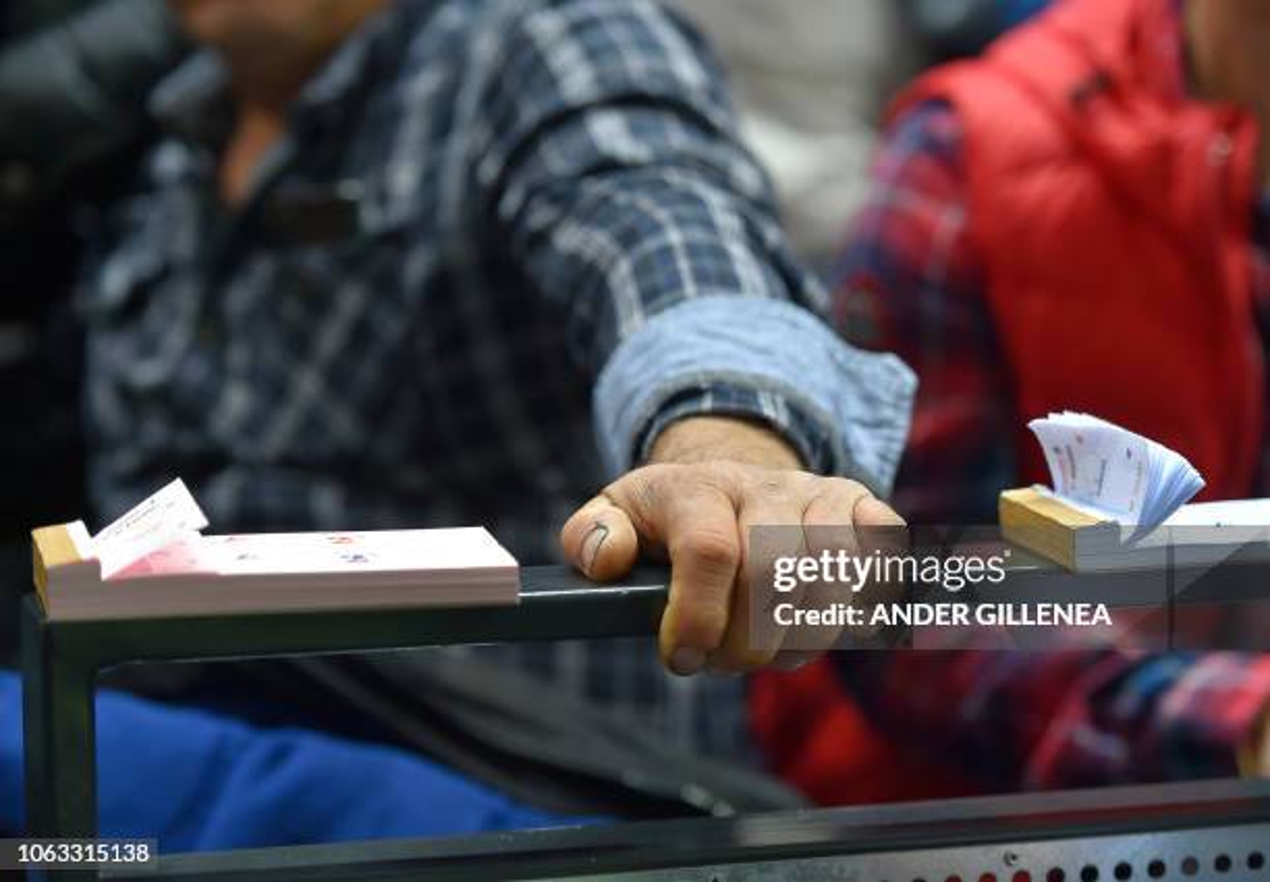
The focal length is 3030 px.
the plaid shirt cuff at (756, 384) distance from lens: 1.36 m
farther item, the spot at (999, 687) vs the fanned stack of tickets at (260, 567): the spot at (999, 687)
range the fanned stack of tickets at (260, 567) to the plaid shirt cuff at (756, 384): 0.34 m
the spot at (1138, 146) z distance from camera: 1.87 m
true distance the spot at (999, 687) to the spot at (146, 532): 0.81 m
